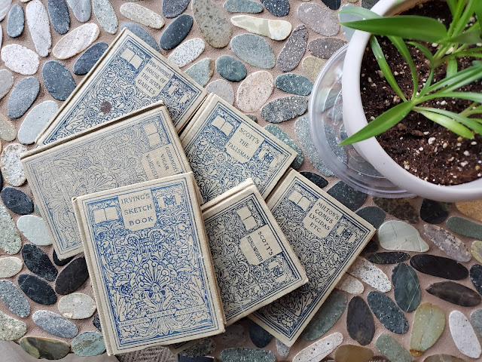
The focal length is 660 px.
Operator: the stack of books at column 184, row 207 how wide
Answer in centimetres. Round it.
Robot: 30 centimetres
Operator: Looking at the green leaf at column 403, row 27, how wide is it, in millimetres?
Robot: 16 millimetres
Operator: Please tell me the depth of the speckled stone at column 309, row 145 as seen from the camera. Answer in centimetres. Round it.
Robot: 63 centimetres
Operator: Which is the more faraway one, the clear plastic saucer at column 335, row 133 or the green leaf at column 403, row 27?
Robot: the clear plastic saucer
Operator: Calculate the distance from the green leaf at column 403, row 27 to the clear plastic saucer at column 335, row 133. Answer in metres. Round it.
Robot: 0.18 metres
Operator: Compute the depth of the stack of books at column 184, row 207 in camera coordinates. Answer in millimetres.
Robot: 594 millimetres
